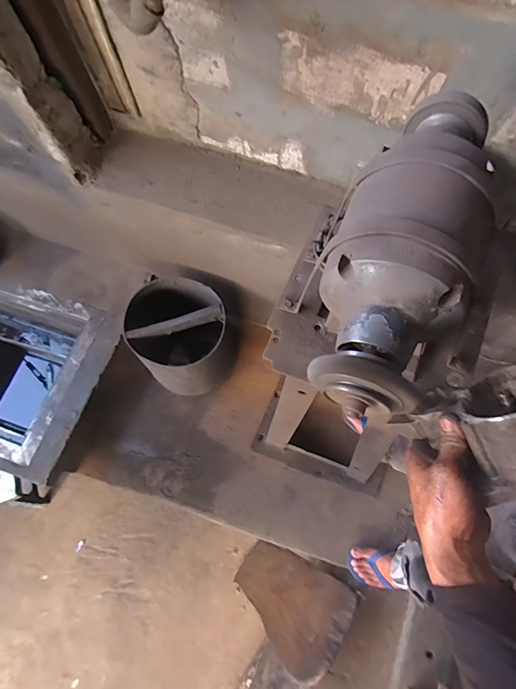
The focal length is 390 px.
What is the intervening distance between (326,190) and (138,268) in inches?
29.11

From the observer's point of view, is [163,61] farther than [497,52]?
Yes

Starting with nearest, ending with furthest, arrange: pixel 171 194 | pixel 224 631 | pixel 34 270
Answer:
pixel 171 194 → pixel 34 270 → pixel 224 631

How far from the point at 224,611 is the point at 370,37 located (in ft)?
7.616

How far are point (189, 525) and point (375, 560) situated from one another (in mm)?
1246

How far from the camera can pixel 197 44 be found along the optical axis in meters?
0.837

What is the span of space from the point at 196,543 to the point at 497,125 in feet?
6.931

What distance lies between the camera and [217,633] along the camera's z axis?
1912 millimetres

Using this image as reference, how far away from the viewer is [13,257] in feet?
4.917

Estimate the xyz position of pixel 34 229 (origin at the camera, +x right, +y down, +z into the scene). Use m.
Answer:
(-0.796, -0.402, 1.494)

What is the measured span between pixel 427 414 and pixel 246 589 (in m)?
1.680

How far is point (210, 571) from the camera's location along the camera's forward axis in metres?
2.001

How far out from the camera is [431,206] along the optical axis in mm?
385

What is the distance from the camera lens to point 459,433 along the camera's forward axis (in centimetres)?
36.4

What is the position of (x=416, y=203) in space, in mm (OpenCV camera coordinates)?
(155, -135, 386)

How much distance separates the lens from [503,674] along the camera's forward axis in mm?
269

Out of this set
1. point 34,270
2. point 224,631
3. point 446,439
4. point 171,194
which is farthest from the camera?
point 224,631

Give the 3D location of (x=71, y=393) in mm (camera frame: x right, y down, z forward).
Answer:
(-600, 166, 1299)

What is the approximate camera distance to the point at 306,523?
1.243 m

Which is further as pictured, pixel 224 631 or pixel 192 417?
pixel 224 631

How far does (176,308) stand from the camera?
1.330 meters

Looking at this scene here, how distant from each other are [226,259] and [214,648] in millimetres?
1924

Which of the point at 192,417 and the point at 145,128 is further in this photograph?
the point at 192,417
